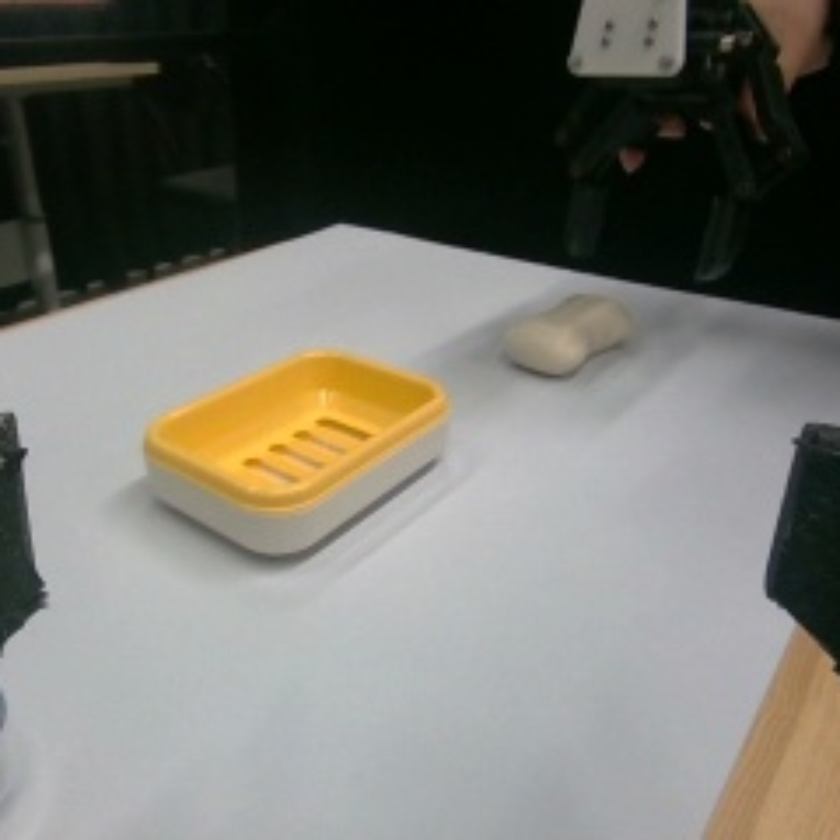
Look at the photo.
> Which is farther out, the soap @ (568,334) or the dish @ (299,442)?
Of the pair the soap @ (568,334) and the dish @ (299,442), the one farther out is the soap.
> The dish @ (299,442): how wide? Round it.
From the image, the width of the dish @ (299,442) is estimated at 14 cm.
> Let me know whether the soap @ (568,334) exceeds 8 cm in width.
no
